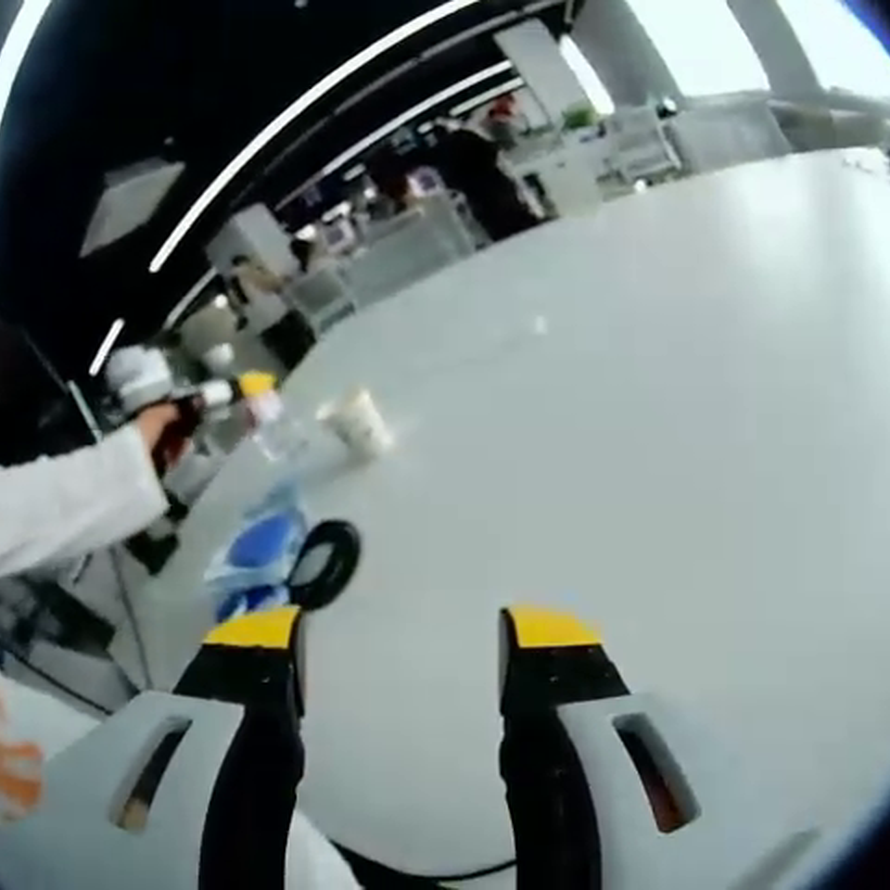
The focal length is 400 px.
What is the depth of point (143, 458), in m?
0.332
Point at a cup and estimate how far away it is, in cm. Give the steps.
Location: (353, 418)
Edges: (339, 438), (381, 415)
Size in pixels = sqrt((381 - 339)^2 + (438 - 415)^2) = 48 px
Actual size ≈ 5.8 cm
Depth = focal length * actual size / size in pixels = 400 * 5.8 / 48 = 48.3 cm
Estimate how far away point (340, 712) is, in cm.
24.2
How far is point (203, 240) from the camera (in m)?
4.139
